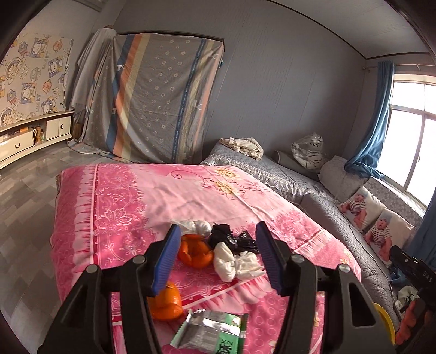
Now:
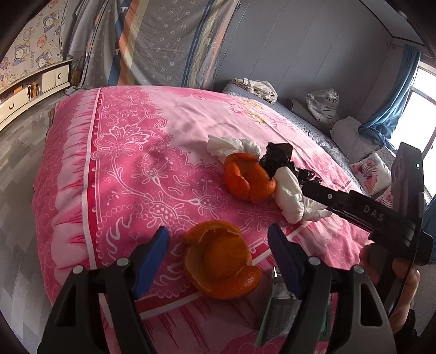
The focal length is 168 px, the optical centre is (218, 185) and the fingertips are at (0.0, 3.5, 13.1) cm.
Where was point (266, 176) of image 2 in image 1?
[206, 250]
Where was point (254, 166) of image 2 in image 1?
[198, 244]
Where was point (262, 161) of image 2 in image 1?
[207, 239]
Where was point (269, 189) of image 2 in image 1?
[205, 260]
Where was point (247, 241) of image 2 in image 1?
[187, 292]
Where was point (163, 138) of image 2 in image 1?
[141, 220]
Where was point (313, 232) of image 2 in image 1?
[250, 287]
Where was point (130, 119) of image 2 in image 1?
[119, 204]
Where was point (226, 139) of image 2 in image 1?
[182, 223]
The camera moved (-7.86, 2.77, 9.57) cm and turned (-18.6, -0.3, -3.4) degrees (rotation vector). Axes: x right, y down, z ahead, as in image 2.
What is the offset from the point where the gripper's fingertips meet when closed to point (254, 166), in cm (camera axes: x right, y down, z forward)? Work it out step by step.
Match in image 1: (198, 244)
Lens distortion: small
Corrected for the turn = (198, 244) rotated by (18.6, 0.3, 3.4) degrees = (198, 186)
Parallax in x = 198 − 254 = -56 px
Pixels from centre = 198 − 218 = -20 px
Depth = (focal length × move right − pixels from centre × move ahead) / parallax = (168 × (-7.86) − (-20) × 9.57) / (-56) = (-1320.48 − (-191.4)) / (-56) = -1129.08 / (-56) = 20.2 cm
Right of the camera = (x − centre x) × depth / focal length = (254 − 218) × 20.2 / 168 = 4.3 cm
Down from the camera = (y − centre y) × depth / focal length = (166 − 185) × 20.2 / 168 = -2.3 cm
From the fingertips = (right, down, depth) − fingertips = (4.3, -2.3, 20.2) − (0.0, 3.5, 13.1) = (4.3, -5.8, 7.1) cm
Between the fingers? no
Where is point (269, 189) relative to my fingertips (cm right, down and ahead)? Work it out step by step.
Match in image 1: (205, 260)
Lens distortion: small
Corrected for the turn = (205, 260) rotated by (18.6, 0.3, 3.4) degrees = (204, 200)
Parallax in x = 204 − 269 = -65 px
Pixels from centre = 204 − 218 = -14 px
Depth = (focal length × move right − pixels from centre × move ahead) / parallax = (168 × (-7.86) − (-14) × 9.57) / (-65) = (-1320.48 − (-133.98)) / (-65) = -1186.5 / (-65) = 18.3 cm
Right of the camera ≈ 5.7 cm
Down from the camera ≈ 0.5 cm
From the fingertips = (right, down, depth) − fingertips = (5.7, 0.5, 18.3) − (0.0, 3.5, 13.1) = (5.7, -3.0, 5.2) cm
Between the fingers? no
